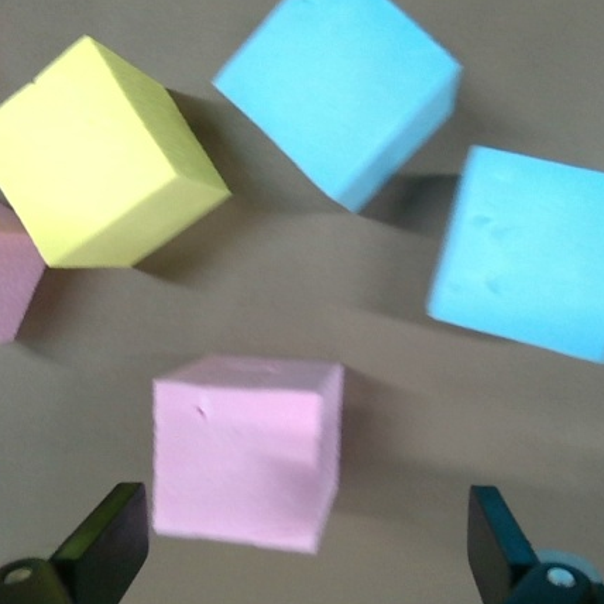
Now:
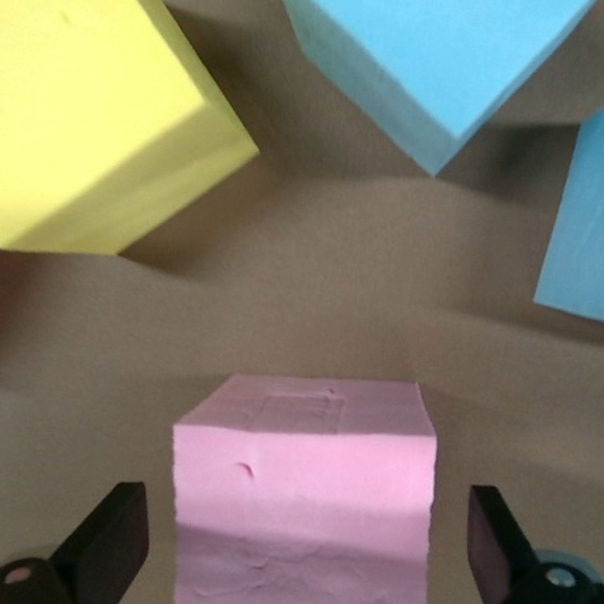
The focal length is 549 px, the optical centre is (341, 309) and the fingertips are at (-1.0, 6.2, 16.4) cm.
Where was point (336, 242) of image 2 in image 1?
[286, 259]
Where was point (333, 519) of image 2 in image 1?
[254, 445]
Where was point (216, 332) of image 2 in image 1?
[200, 323]
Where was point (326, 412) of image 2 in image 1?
[260, 379]
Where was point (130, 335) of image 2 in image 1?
[140, 324]
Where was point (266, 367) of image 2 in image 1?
[233, 350]
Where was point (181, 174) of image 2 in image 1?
[171, 215]
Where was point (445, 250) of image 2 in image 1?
[363, 267]
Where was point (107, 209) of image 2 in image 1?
[119, 240]
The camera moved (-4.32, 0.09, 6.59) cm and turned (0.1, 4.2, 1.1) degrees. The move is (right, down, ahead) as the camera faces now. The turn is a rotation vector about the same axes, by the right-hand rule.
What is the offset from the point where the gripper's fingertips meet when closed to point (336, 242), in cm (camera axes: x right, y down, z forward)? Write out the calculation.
Same point in image 1: (286, 259)
Lens distortion: small
Without the rotation = (286, 259) rotated by (-0.1, -4.2, -1.1) degrees = (244, 261)
Parallax in x = 244 - 336 = -92 px
Pixels from centre = 244 - 341 = -97 px
Depth = (focal length * move right - pixels from centre * move ahead) / parallax = (549 * (-4.32) - (-97) * 6.59) / (-92) = (-2371.68 - (-639.23)) / (-92) = -1732.45 / (-92) = 18.8 cm
Right of the camera = (x - centre x) * depth / focal length = (336 - 341) * 18.8 / 549 = -0.2 cm
Down from the camera = (y - centre y) * depth / focal length = (242 - 309) * 18.8 / 549 = -2.3 cm
Offset = (right, down, depth) - fingertips = (-0.2, -2.3, 18.8) - (-1.0, 6.2, 16.4) = (0.8, -8.5, 2.4) cm
Between the fingers? no
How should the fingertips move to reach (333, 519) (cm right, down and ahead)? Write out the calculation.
Same point in image 1: (254, 445)
Lens distortion: small
Without the rotation = (254, 445) rotated by (-0.1, -4.2, -1.1) degrees = (215, 450)
Parallax in x = 215 - 333 = -118 px
Pixels from centre = 215 - 341 = -126 px
Depth = (focal length * move right - pixels from centre * move ahead) / parallax = (549 * (-4.32) - (-126) * 6.59) / (-118) = (-2371.68 - (-830.34)) / (-118) = -1541.34 / (-118) = 13.1 cm
Right of the camera = (x - centre x) * depth / focal length = (333 - 341) * 13.1 / 549 = -0.2 cm
Down from the camera = (y - centre y) * depth / focal length = (519 - 309) * 13.1 / 549 = 5.0 cm
Offset = (right, down, depth) - fingertips = (-0.2, 5.0, 13.1) - (-1.0, 6.2, 16.4) = (0.8, -1.2, -3.3) cm
Between the fingers? maybe
